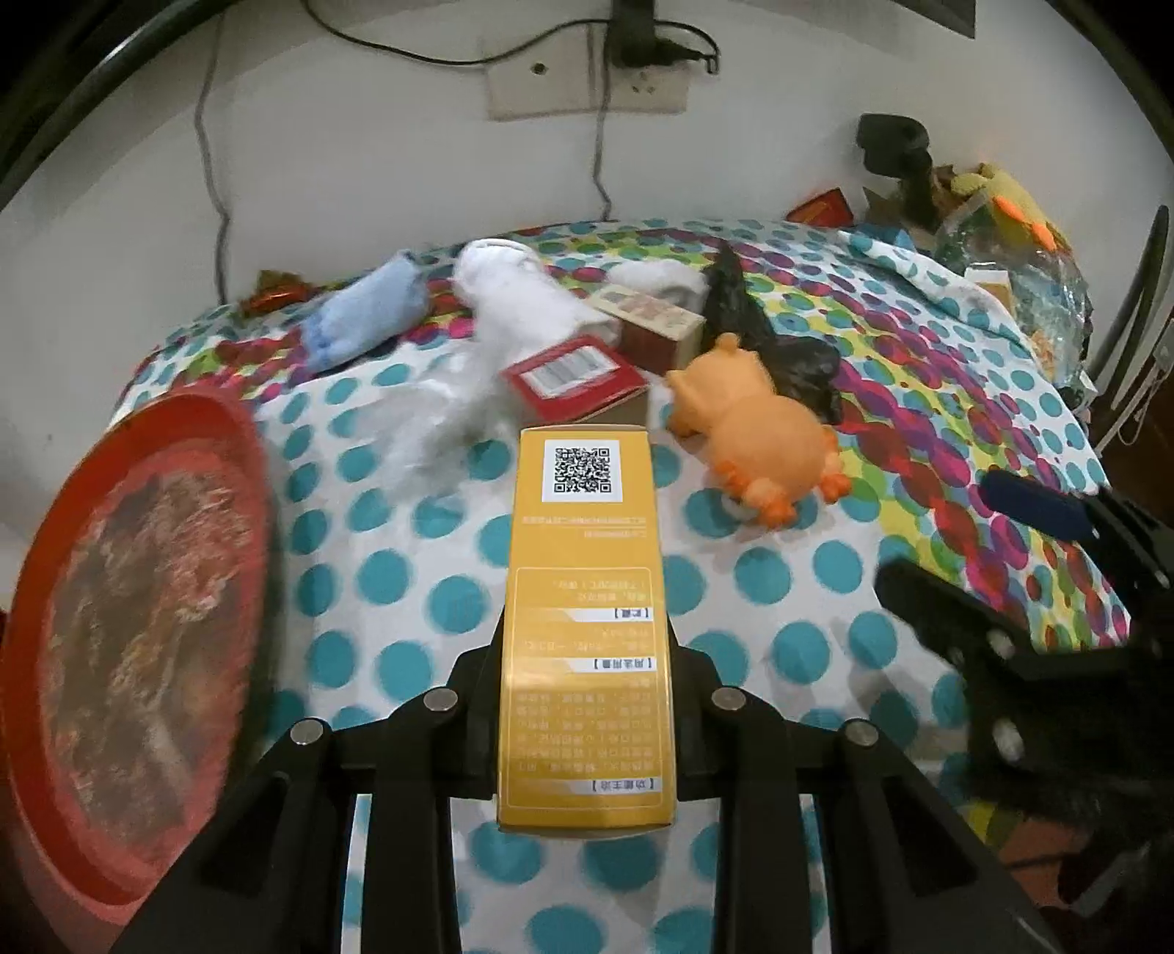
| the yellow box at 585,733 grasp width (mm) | 30 |
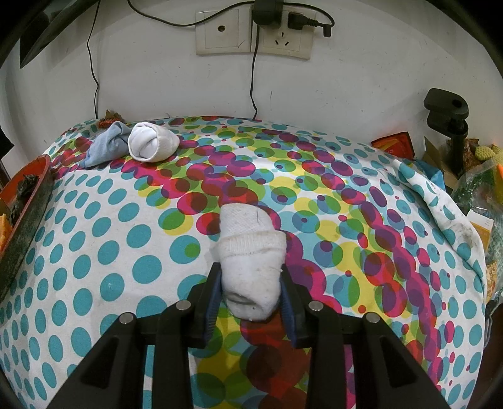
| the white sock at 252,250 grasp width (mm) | 35 |
